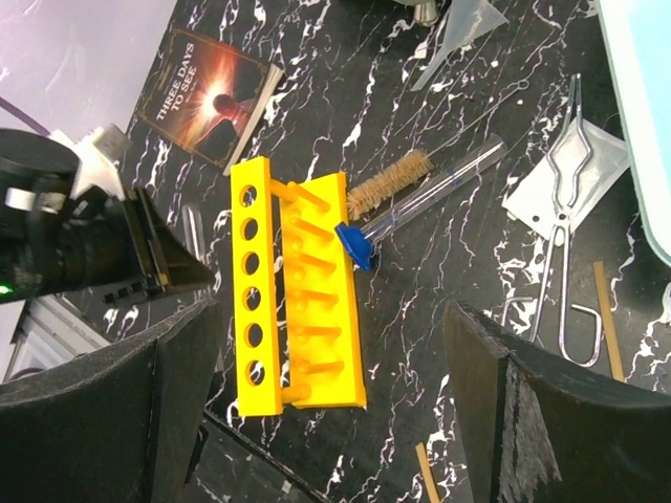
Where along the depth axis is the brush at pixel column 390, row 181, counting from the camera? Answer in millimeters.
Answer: 436 millimetres
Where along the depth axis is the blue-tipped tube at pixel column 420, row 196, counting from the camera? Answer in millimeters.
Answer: 418 millimetres
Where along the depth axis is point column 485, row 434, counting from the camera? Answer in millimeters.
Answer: 102 millimetres
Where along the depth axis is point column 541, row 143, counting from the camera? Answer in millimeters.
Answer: 391 millimetres
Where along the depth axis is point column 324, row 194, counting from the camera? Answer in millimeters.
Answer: 476 millimetres
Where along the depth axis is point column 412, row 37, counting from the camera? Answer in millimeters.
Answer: 474 millimetres
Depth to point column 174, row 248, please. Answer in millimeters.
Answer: 436 millimetres
